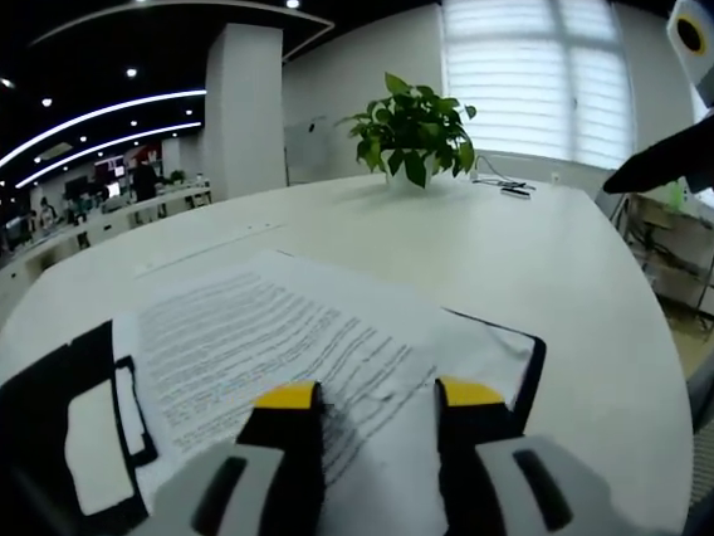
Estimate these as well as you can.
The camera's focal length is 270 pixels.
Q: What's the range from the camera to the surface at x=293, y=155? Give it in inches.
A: 130.9 inches
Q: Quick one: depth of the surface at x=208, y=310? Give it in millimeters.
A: 191 millimeters
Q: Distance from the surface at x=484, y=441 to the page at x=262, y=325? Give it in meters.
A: 0.154 meters
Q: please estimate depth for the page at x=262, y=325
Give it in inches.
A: 6.8 inches
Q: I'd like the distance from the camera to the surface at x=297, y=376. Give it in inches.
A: 5.1 inches
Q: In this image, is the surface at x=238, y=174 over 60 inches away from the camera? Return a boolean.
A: true
